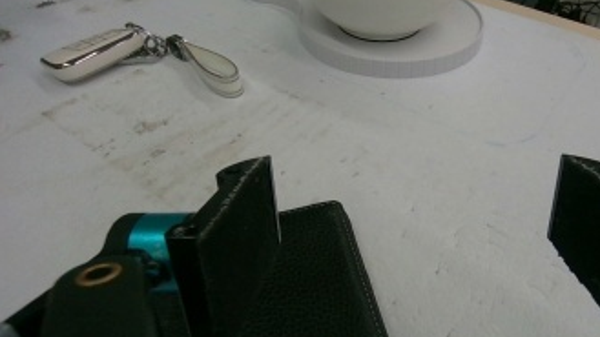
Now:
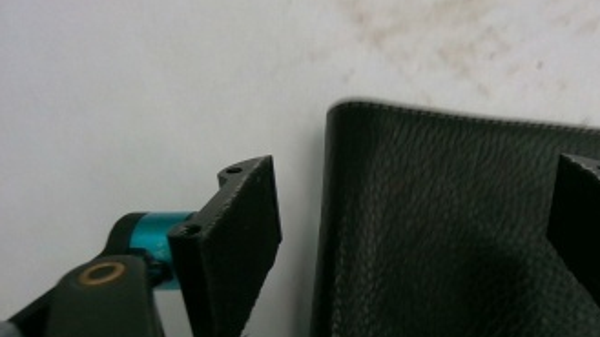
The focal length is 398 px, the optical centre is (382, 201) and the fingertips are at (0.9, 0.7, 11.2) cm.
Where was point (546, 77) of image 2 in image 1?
[286, 180]
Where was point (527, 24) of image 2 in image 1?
[275, 147]
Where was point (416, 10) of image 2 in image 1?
[191, 164]
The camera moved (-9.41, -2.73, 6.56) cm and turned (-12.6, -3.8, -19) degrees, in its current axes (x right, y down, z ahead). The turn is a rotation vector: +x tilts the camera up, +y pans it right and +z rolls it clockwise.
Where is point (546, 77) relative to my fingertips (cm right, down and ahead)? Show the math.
Same point in image 1: (286, 180)
Lens distortion: small
Without the rotation = (286, 180) rotated by (12.6, 3.8, 19) degrees = (337, 65)
Shift in x = 337 - 546 = -209 px
Pixels from centre = 337 - 382 = -45 px
Depth = (focal length * move right - pixels from centre * move ahead) / shift = (398 * (-9.41) - (-45) * 6.56) / (-209) = (-3745.18 - (-295.2)) / (-209) = -3449.98 / (-209) = 16.5 cm
Right of the camera = (x - centre x) * depth / focal length = (546 - 382) * 16.5 / 398 = 6.8 cm
Down from the camera = (y - centre y) * depth / focal length = (77 - 201) * 16.5 / 398 = -5.1 cm
From the fingertips = (right, down, depth) - fingertips = (6.8, -5.1, 16.5) - (0.9, 0.7, 11.2) = (5.9, -5.8, 5.3) cm
Between the fingers? no
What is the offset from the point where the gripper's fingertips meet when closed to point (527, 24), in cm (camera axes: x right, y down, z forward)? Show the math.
Same point in image 1: (275, 147)
Lens distortion: small
Without the rotation = (275, 147) rotated by (12.6, 3.8, 19) degrees = (336, 27)
Shift in x = 336 - 527 = -191 px
Pixels from centre = 336 - 382 = -46 px
Depth = (focal length * move right - pixels from centre * move ahead) / shift = (398 * (-9.41) - (-46) * 6.56) / (-191) = (-3745.18 - (-301.76)) / (-191) = -3443.42 / (-191) = 18.0 cm
Right of the camera = (x - centre x) * depth / focal length = (527 - 382) * 18.0 / 398 = 6.6 cm
Down from the camera = (y - centre y) * depth / focal length = (24 - 201) * 18.0 / 398 = -8.0 cm
From the fingertips = (right, down, depth) - fingertips = (6.6, -8.0, 18.0) - (0.9, 0.7, 11.2) = (5.7, -8.7, 6.8) cm
Between the fingers? no
